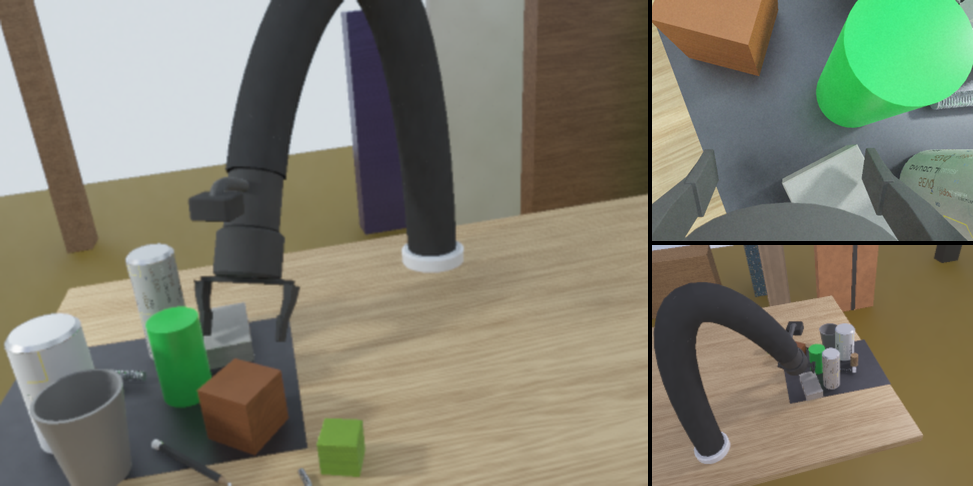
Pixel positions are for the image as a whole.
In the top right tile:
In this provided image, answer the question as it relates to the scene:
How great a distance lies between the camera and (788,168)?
17.8cm

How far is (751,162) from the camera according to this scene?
0.176 m

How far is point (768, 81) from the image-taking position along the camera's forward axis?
184 millimetres

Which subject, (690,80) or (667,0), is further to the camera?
(690,80)

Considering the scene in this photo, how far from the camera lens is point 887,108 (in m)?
0.108

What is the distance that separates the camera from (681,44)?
153mm

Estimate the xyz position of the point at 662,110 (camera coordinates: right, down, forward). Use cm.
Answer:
(-11.1, -0.7, 17.3)

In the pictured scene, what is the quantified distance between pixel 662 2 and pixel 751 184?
126mm

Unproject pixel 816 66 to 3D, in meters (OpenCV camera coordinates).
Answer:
(0.003, -0.042, 0.190)

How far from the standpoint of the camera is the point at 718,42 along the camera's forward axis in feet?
0.443

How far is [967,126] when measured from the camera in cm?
19.7

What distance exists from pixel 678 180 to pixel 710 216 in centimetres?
3.4

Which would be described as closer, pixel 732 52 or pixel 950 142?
pixel 732 52

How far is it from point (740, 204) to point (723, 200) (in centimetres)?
1.3

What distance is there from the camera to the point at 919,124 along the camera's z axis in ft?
0.633

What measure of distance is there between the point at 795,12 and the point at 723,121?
0.333 ft
